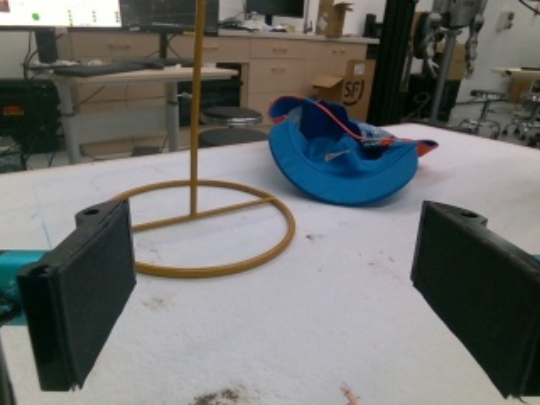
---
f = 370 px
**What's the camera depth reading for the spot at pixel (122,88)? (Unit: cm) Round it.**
237

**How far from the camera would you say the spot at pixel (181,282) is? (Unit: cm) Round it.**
22

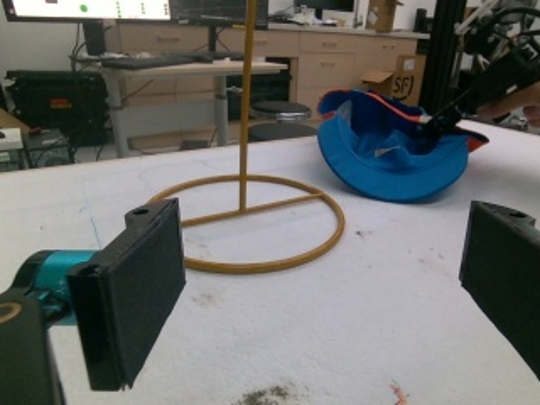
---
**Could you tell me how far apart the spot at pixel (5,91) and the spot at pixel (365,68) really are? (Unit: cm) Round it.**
269

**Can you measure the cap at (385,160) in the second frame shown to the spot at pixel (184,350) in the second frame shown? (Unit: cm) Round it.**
27

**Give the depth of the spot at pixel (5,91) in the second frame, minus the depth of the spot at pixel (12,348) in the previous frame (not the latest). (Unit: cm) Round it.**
226

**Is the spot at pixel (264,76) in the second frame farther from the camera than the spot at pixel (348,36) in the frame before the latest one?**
No

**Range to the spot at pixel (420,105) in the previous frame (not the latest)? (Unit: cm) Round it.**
374

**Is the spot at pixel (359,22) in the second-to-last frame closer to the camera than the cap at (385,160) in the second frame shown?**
No

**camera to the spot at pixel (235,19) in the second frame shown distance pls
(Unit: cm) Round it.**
187

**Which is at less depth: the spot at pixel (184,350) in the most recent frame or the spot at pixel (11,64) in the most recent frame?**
spot at pixel (184,350) in the most recent frame

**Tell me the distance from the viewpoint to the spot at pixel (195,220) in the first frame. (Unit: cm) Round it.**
29

